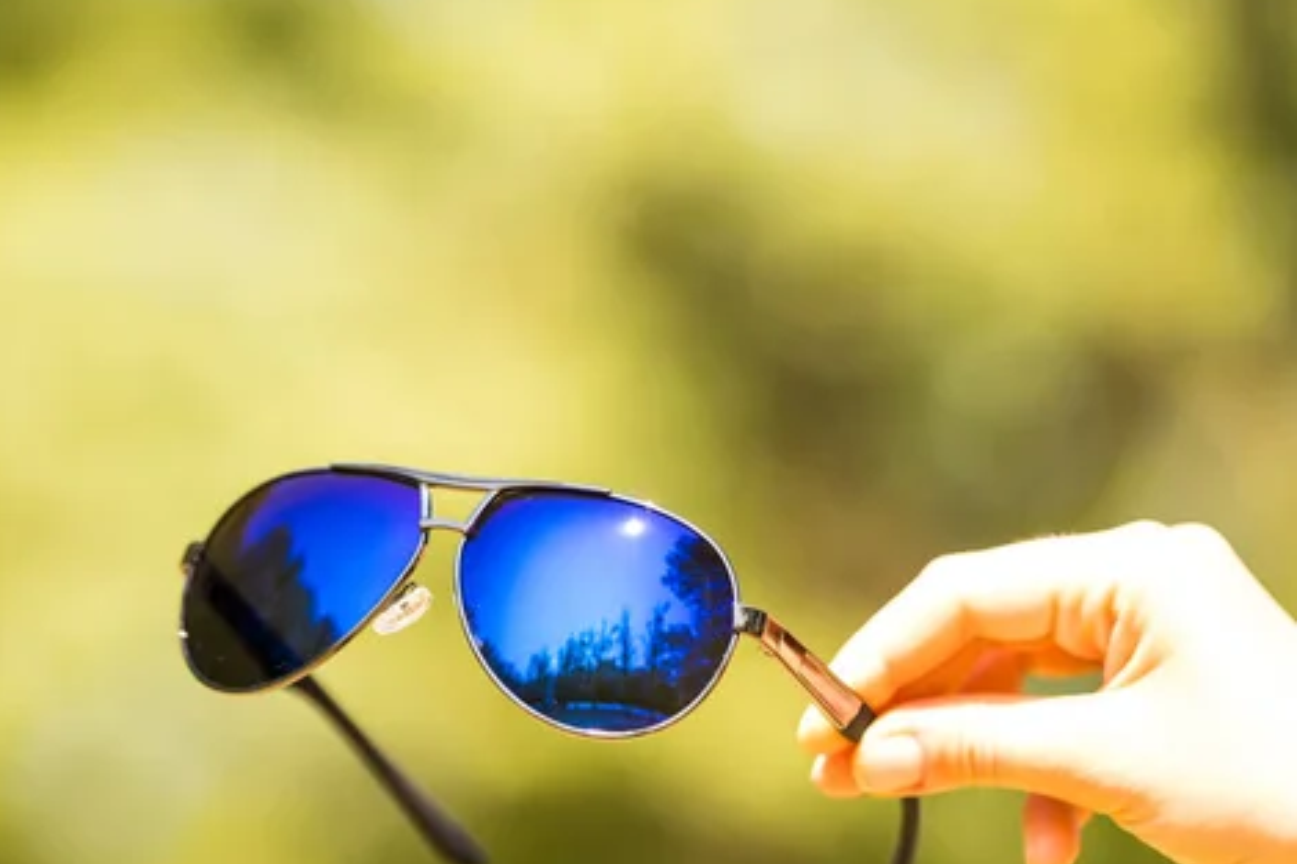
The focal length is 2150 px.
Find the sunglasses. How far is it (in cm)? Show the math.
Location: (520, 608)
Edge pixels: (183, 558), (873, 713)
Span in the image = √((873 - 183)² + (713 - 558)²) = 707 px
Physical span ≈ 15.0 cm
Distance = focal length × physical span / span in the image = 2150 × 15.0 / 707 = 45.6 cm
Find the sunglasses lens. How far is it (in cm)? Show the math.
Location: (597, 608)
Edge pixels: (464, 550), (721, 663)
Span in the image = √((721 - 464)² + (663 - 550)²) = 281 px
Physical span ≈ 5.8 cm
Distance = focal length × physical span / span in the image = 2150 × 5.8 / 281 = 44.4 cm
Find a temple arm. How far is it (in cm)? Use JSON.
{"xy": [360, 743], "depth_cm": 53.2}
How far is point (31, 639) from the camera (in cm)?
72.3
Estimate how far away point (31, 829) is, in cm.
71.2
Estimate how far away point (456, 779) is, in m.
0.726
